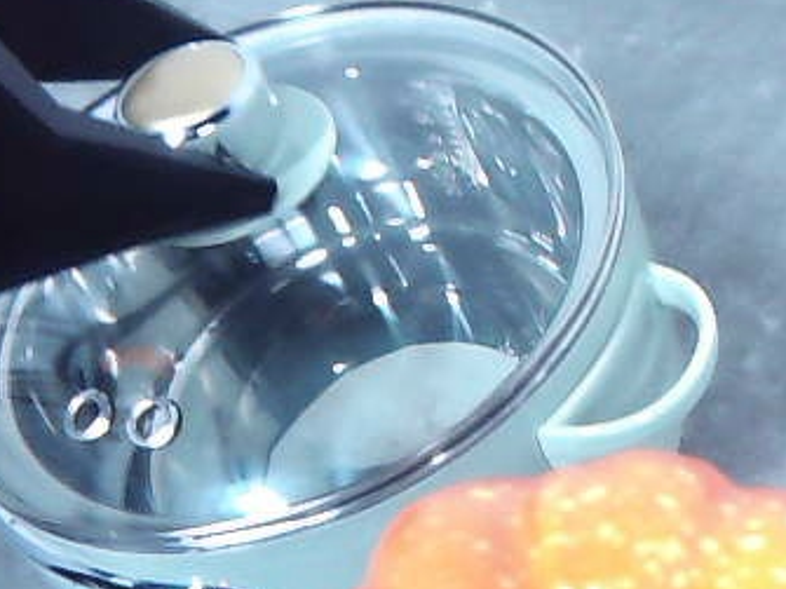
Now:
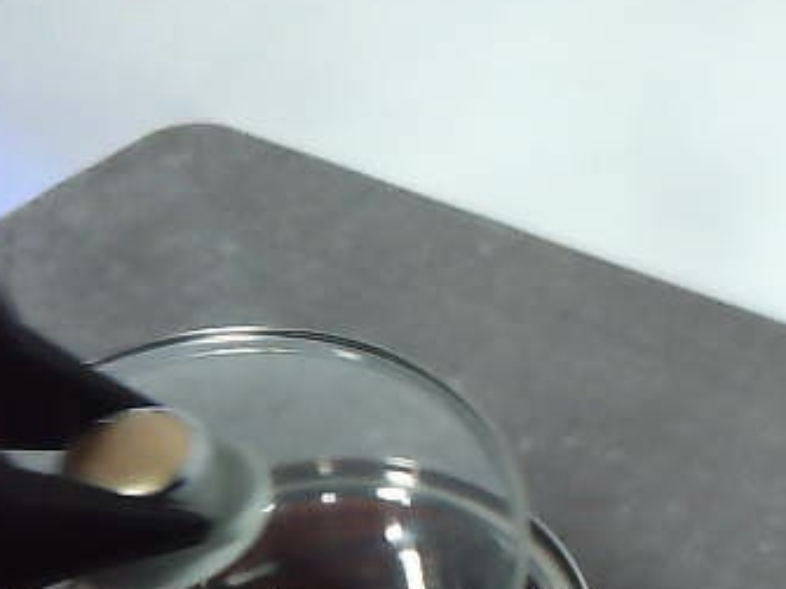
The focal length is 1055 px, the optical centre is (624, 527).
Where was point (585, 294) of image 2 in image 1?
out of view
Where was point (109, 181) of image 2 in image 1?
out of view
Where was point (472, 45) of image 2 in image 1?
out of view
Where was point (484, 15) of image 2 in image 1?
out of view
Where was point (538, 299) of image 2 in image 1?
out of view
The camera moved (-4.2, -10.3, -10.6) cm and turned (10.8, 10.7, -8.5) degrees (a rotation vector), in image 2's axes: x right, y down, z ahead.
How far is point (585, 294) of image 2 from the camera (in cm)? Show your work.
In image 1: out of view, so can't triangulate
Depth ≈ 84.8 cm
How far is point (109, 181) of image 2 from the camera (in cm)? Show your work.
In image 1: out of view, so can't triangulate
Depth ≈ 91.5 cm
